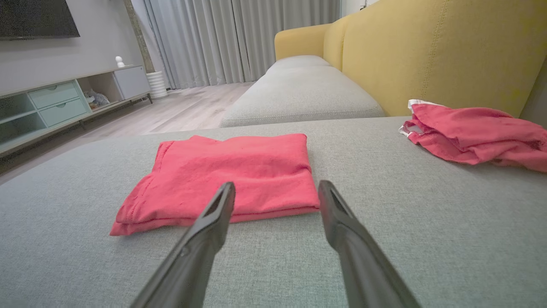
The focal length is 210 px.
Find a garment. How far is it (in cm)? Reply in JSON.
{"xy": [263, 163], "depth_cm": 24.3}
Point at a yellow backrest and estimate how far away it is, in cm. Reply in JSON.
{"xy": [453, 52], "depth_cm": 47.4}
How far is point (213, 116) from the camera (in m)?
1.96
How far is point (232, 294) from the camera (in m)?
0.17
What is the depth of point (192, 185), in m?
0.23
